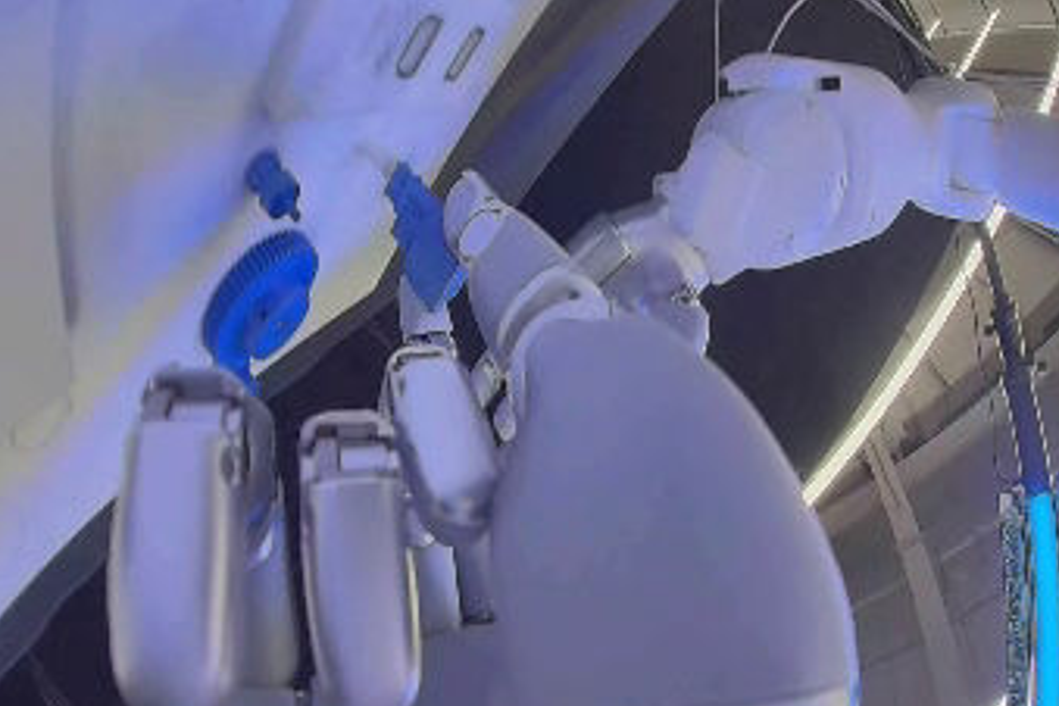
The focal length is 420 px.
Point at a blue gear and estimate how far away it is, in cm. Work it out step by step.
Location: (260, 301)
Edges: (212, 351), (313, 249)
Size in the image = sqrt((313 - 212)^2 + (351 - 249)^2) = 144 px
Physical size: about 5.7 cm
Distance from the camera = focal length * physical size / size in the image = 420 * 5.7 / 144 = 16.6 cm
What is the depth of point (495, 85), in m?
0.250
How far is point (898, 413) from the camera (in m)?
2.177
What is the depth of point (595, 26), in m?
0.312
